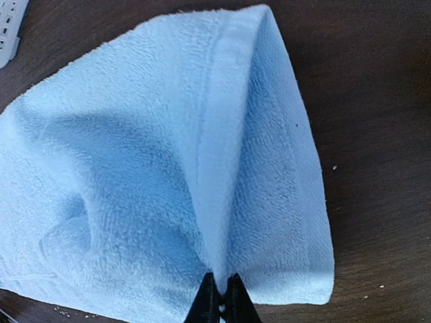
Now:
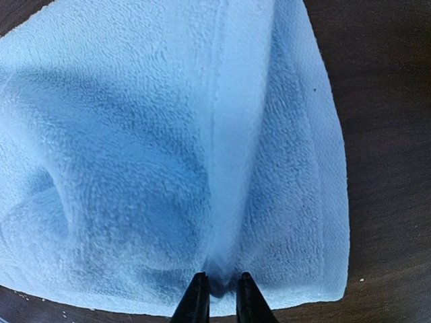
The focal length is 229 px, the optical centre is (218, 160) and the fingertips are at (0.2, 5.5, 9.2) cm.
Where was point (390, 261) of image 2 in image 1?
[406, 269]
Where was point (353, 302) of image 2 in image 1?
[375, 306]
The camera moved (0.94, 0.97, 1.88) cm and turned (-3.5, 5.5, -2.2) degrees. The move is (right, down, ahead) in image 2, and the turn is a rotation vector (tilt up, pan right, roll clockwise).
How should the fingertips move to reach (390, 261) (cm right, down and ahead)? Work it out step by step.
In image 1: (406, 269)
Lens distortion: too large to triangulate
Estimated depth ≈ 8.8 cm
Right of the camera ≈ 9.0 cm
Down from the camera ≈ 5.3 cm
From the fingertips = (right, down, depth) - fingertips = (9.0, 5.3, 8.8) - (0.2, 5.5, 9.2) = (8.8, -0.2, -0.4) cm
Between the fingers? no
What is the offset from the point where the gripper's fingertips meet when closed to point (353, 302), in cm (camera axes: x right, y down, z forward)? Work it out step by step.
In image 1: (375, 306)
Lens distortion: too large to triangulate
Estimated depth ≈ 9.6 cm
Right of the camera ≈ 7.6 cm
Down from the camera ≈ 8.0 cm
From the fingertips = (right, down, depth) - fingertips = (7.6, 8.0, 9.6) - (0.2, 5.5, 9.2) = (7.4, 2.5, 0.4) cm
Between the fingers? no
